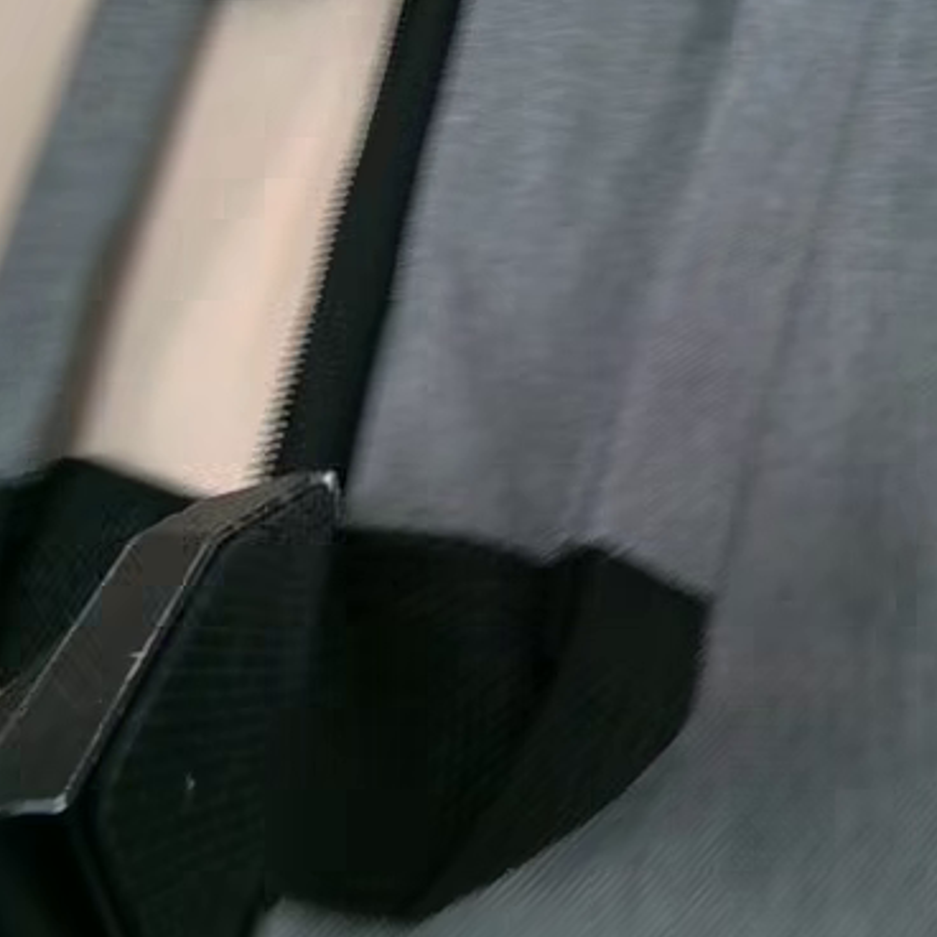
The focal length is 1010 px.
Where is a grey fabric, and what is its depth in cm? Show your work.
Position in the image: (90, 179)
Edges: (26, 188), (125, 223)
Size in the image = √((125 − 26)² + (223 − 188)²) = 105 px
Physical size ≈ 1.5 cm
Depth = focal length × physical size / size in the image = 1010 × 1.5 / 105 = 14.4 cm
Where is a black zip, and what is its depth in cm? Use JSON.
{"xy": [327, 373], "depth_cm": 11.8}
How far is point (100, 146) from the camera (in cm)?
15.3
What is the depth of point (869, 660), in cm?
11.4
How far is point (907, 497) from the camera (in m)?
0.121
